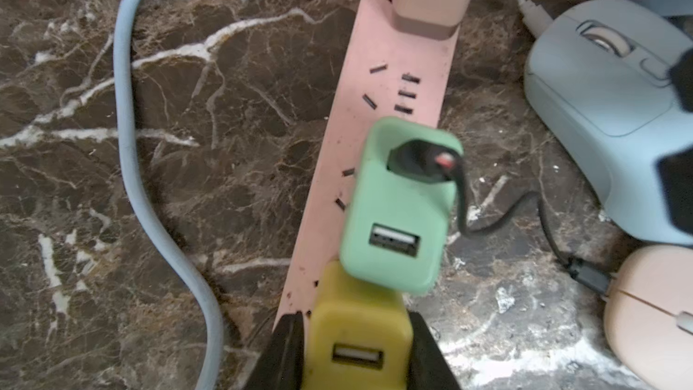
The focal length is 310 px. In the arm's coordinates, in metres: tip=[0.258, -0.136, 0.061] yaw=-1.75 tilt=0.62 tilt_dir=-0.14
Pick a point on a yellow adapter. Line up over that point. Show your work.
Yellow adapter: pixel (353, 387)
Spot straight below the gripper: (348, 330)
Gap right in the image ~ 0.002 m
Gap up in the image ~ -0.004 m
Image right, in the arm's axes = (cos(yaw), sin(yaw)) = (cos(-1.75), sin(-1.75)) = (-0.178, -0.984)
Image up, in the arm's axes = (-sin(yaw), cos(yaw)) = (0.984, -0.178)
Move = gap right * image right + gap up * image up = 0.002 * (-0.178, -0.984) + (-0.004) * (0.984, -0.178) = (-0.004, -0.001) m
Target = tip + move = (0.258, -0.136) + (-0.004, -0.001) = (0.254, -0.137) m
Distance to move = sqrt((-0.004)**2 + (-0.001)**2) = 0.004 m
Lined up before moving (within 0.02 m)? 0.004 < 0.02, so yes
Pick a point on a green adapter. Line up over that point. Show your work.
Green adapter: pixel (400, 209)
Spot straight below the gripper: (348, 330)
Gap right in the image ~ 0.014 m
Gap up in the image ~ 0.035 m
Image right, in the arm's axes = (cos(yaw), sin(yaw)) = (cos(-1.75), sin(-1.75)) = (-0.178, -0.984)
Image up, in the arm's axes = (-sin(yaw), cos(yaw)) = (0.984, -0.178)
Move = gap right * image right + gap up * image up = 0.014 * (-0.178, -0.984) + 0.035 * (0.984, -0.178) = (0.032, -0.020) m
Target = tip + move = (0.258, -0.136) + (0.032, -0.020) = (0.290, -0.156) m
Distance to move = sqrt(0.032**2 + (-0.020)**2) = 0.038 m
Lined up before moving (within 0.02 m)? 0.038 >= 0.02, so no
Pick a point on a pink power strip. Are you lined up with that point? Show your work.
Pink power strip: pixel (394, 75)
Spot straight below the gripper: (348, 330)
Gap right in the image ~ 0.019 m
Gap up in the image ~ 0.086 m
Image right, in the arm's axes = (cos(yaw), sin(yaw)) = (cos(-1.75), sin(-1.75)) = (-0.178, -0.984)
Image up, in the arm's axes = (-sin(yaw), cos(yaw)) = (0.984, -0.178)
Move = gap right * image right + gap up * image up = 0.019 * (-0.178, -0.984) + 0.086 * (0.984, -0.178) = (0.081, -0.034) m
Target = tip + move = (0.258, -0.136) + (0.081, -0.034) = (0.339, -0.170) m
Distance to move = sqrt(0.081**2 + (-0.034)**2) = 0.088 m
Lined up (within 0.02 m)? 0.088 >= 0.02, so no
